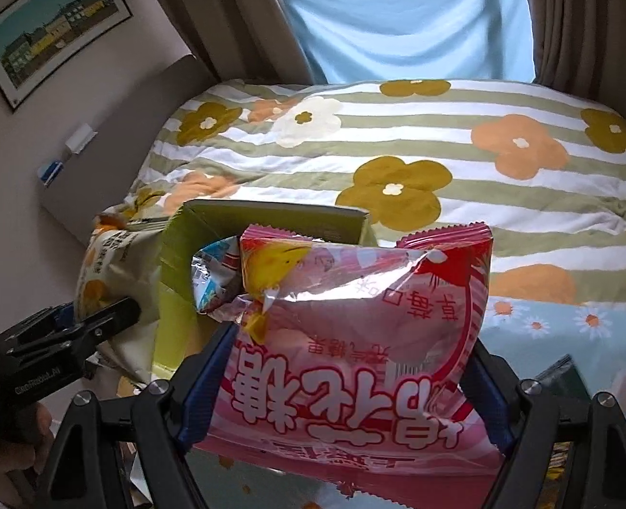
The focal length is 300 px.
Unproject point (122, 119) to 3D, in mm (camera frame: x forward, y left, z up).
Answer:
(1038, 889, 599)

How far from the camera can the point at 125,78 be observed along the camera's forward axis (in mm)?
1008

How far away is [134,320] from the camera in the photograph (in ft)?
0.545

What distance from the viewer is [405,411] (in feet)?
0.212

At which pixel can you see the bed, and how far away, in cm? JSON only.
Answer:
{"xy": [438, 145], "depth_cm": 73.7}

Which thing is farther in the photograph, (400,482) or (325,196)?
(325,196)

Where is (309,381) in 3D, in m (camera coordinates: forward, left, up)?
(0.073, 0.001, -0.033)

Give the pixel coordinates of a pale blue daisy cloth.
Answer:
[596,331]

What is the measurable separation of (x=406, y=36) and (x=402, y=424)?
1.449 meters

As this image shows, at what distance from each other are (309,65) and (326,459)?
1.629m

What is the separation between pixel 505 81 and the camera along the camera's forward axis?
764 mm

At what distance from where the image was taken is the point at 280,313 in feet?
0.265

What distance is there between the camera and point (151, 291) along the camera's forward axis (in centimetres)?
17.4

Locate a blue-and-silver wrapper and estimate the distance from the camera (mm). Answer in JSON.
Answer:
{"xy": [209, 278], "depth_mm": 386}

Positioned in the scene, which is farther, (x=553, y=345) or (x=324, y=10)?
(x=324, y=10)

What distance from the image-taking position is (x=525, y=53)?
2.558ft

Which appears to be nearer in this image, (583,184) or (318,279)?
(318,279)

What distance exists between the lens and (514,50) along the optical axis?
0.827m

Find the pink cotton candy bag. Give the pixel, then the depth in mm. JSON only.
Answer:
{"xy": [357, 331], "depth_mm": 75}

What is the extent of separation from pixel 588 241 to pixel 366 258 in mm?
652

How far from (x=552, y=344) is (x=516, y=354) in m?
0.051
